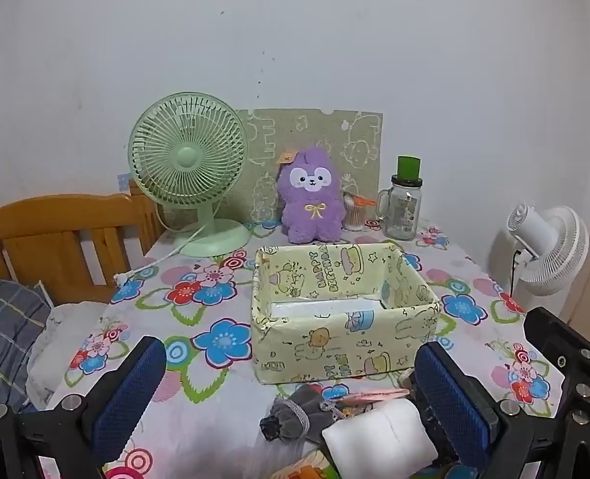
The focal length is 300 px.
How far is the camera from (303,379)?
304 mm

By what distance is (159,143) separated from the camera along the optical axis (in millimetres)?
459

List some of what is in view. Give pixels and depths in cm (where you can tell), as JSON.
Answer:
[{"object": "purple plush toy", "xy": [312, 201], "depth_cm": 63.3}, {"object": "glass jar", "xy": [405, 210]}, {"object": "patterned box", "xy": [334, 342], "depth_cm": 27.8}, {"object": "table", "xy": [198, 472], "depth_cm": 20.1}, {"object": "green fan", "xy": [190, 166], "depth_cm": 47.7}]

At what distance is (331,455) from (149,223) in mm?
682

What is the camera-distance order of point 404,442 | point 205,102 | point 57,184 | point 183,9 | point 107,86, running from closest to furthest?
point 404,442
point 205,102
point 183,9
point 107,86
point 57,184

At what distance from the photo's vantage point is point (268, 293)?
0.404m

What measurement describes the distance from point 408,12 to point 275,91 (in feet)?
1.384

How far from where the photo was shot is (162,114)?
442 mm

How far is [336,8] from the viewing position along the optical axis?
56.4 centimetres

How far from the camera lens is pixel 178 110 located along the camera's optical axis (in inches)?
17.59

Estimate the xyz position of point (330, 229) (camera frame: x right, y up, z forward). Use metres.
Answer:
(0.076, 0.022, 0.644)

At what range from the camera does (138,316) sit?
16.05 inches

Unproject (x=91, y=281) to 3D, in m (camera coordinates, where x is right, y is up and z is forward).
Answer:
(-0.647, -0.128, 0.788)

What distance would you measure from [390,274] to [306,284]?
0.119 meters

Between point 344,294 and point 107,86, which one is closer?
point 344,294

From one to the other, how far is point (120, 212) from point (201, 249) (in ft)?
0.955

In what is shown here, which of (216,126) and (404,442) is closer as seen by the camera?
(404,442)

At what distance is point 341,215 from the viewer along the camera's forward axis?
658 millimetres
